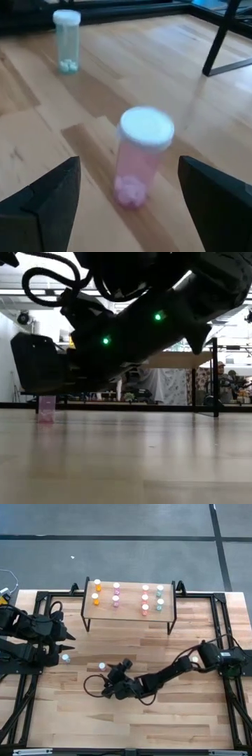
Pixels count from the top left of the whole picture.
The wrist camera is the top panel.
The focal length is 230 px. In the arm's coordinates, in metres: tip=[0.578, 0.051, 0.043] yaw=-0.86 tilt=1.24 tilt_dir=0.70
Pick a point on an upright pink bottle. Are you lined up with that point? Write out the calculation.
Upright pink bottle: pixel (139, 164)
Where the gripper would land, going straight down: (133, 164)
Error right in the picture ~ 0.005 m
Error up in the picture ~ 0.004 m
Picture right, in the arm's axes = (cos(yaw), sin(yaw)) = (cos(-0.86), sin(-0.86)) = (0.652, -0.758)
Picture up, in the arm's axes = (-sin(yaw), cos(yaw)) = (0.758, 0.652)
Move = error right * picture right + error up * picture up = 0.005 * (0.652, -0.758) + 0.004 * (0.758, 0.652) = (0.006, -0.001) m
New position = tip + move = (0.578, 0.051) + (0.006, -0.001) = (0.584, 0.050) m
Length of the move = sqrt(0.006**2 + (-0.001)**2) = 0.006 m
Lined up (within 0.02 m)? 0.006 < 0.02, so yes
